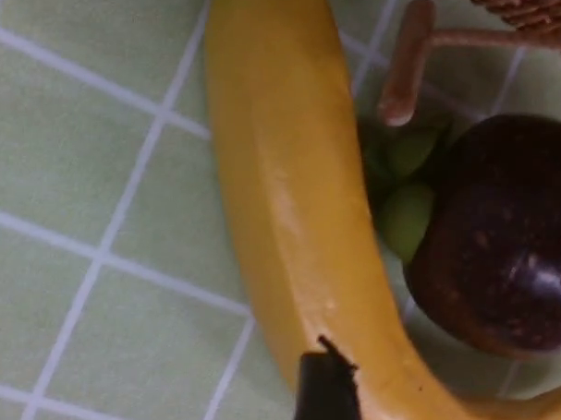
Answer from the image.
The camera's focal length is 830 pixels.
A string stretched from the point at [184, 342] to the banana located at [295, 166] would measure 61 millimeters.
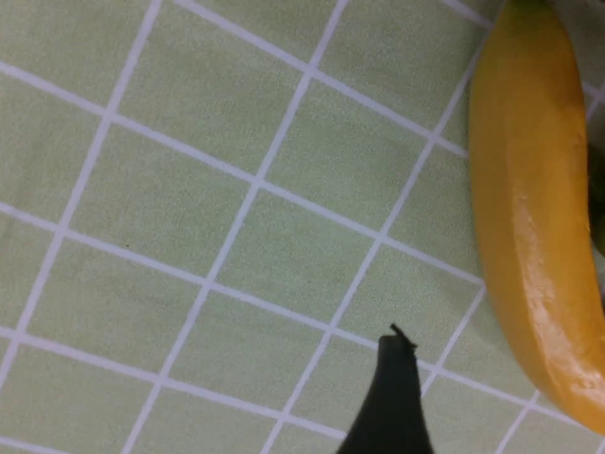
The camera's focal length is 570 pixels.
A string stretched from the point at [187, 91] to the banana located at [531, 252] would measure 115 millimeters.
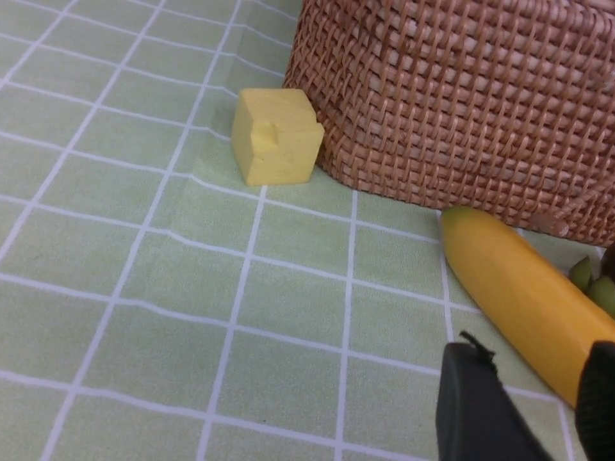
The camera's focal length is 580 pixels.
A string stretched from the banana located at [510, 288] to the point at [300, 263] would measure 91 millimeters.
